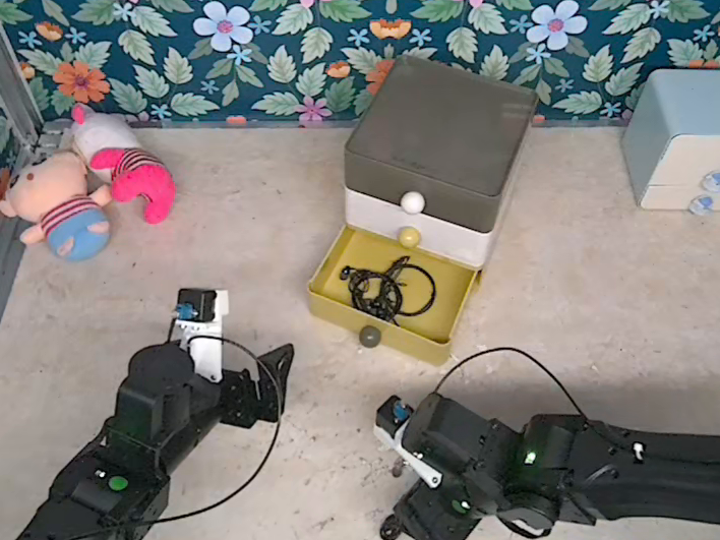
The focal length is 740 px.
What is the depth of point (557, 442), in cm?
61.0
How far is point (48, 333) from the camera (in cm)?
99.7
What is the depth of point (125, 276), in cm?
105.4
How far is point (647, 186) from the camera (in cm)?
107.9
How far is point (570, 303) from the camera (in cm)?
102.2
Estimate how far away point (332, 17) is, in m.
1.11
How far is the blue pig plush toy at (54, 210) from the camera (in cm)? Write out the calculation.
Physical size ≈ 12.5 cm
Endpoints: (19, 240), (90, 180)
Size in pixels = √((90 − 19)² + (240 − 180)²) = 93 px
Distance from the camera = focal length × physical size ÷ size in pixels = 740 × 12.5 ÷ 93 = 99.5 cm
